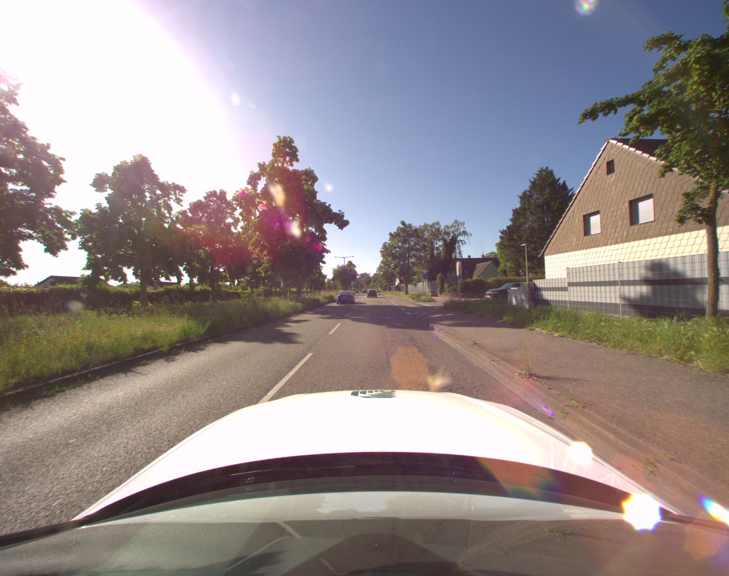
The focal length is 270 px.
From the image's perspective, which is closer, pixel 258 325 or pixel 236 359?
pixel 236 359

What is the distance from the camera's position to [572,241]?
15.0 meters

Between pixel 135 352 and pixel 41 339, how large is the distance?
5.65 ft

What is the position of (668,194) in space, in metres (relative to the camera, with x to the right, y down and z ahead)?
(11.69, -3.54, 10.67)

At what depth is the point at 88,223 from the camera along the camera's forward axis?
73.5 ft

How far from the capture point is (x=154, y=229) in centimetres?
2579

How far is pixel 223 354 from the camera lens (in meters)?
7.06

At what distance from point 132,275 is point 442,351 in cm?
3212

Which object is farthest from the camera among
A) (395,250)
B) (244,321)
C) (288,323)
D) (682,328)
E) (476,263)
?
(476,263)

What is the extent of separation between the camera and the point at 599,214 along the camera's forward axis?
539 inches

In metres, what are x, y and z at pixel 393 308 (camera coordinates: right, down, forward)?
(1.77, 1.68, 20.53)

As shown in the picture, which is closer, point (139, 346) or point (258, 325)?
point (139, 346)

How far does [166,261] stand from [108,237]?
4.88 meters

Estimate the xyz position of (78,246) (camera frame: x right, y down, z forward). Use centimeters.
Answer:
(-2480, -337, 2323)

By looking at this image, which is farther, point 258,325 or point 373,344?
point 258,325

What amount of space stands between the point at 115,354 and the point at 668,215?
726 inches

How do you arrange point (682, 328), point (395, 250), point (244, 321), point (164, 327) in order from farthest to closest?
1. point (395, 250)
2. point (244, 321)
3. point (164, 327)
4. point (682, 328)

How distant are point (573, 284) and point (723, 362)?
892 centimetres

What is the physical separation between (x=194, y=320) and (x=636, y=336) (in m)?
13.0

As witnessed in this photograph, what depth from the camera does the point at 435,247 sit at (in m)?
53.6

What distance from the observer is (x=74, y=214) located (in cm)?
1790

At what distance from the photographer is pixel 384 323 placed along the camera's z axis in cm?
1213

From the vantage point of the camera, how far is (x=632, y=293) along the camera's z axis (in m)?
9.06
